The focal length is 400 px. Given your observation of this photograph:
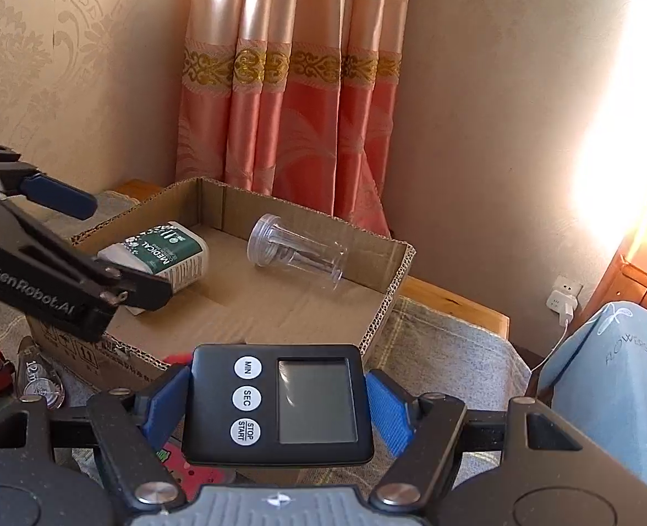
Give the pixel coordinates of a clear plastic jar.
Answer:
(297, 245)

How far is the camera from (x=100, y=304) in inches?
5.52

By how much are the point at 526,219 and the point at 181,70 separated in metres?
0.907

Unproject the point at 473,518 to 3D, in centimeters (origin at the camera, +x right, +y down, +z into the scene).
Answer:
(2.3, 3.7, 4.9)

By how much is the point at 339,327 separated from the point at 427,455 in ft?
0.991

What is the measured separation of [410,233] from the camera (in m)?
1.148

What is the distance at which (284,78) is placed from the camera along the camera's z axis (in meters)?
0.586

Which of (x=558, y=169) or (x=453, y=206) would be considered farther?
(x=453, y=206)

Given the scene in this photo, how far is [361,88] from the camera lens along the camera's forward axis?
73.9cm

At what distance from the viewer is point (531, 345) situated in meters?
1.158

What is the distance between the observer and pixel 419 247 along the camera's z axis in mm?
1159

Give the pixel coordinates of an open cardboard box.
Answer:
(402, 260)

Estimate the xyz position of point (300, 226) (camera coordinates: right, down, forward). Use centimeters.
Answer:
(-2.4, -3.8, 42.7)

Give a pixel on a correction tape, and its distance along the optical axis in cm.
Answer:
[38, 374], 25.3 cm

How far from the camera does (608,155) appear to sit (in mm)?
850

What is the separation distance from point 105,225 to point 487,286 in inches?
41.65

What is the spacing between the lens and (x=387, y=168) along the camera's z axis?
3.428ft

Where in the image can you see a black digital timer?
(281, 403)

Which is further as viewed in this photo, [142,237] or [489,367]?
[489,367]

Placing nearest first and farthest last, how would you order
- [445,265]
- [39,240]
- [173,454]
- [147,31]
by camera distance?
1. [39,240]
2. [173,454]
3. [147,31]
4. [445,265]

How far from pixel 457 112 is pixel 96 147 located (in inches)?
32.91
